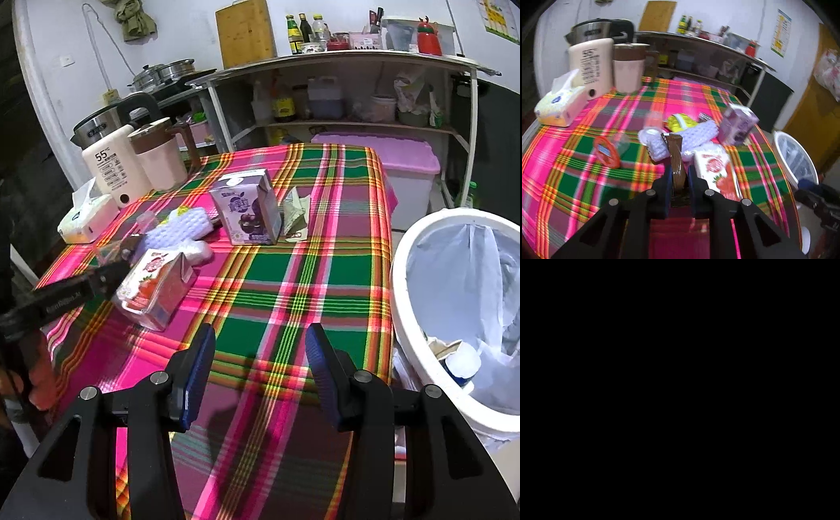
1. Work out which of the brown wrapper at pixel 676,157 and the pink mug at pixel 629,67 is closer to the camera.
(1) the pink mug
(2) the brown wrapper
2
2. The surface at 767,136 vs the surface at 755,159: is the first one farther from the camera?
(1) Yes
(2) No
1
3. Is the distance from the camera to the yellow wrapper at pixel 681,122 smaller than the distance from the camera to the strawberry carton at pixel 716,169?
(1) No
(2) Yes
1
4. Range to the red lid at pixel 607,151?
(1) 40 millimetres
(2) 129 millimetres
(3) 22 millimetres
(4) 71 millimetres
2
